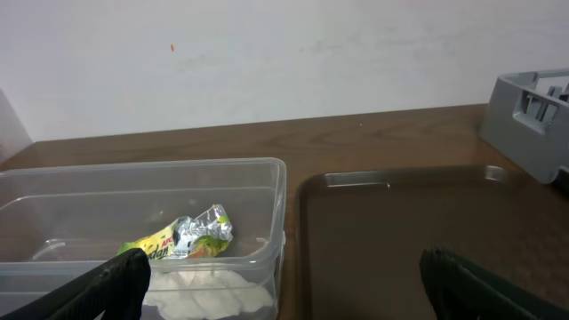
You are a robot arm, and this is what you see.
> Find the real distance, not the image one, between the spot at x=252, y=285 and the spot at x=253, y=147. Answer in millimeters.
335 mm
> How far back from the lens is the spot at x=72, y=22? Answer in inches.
20.4 in
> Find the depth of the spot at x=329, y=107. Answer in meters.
0.610 m
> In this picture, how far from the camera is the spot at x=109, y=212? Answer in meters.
0.334 m
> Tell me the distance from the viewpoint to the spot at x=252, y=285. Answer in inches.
8.2 in
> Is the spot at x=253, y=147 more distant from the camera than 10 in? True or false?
true
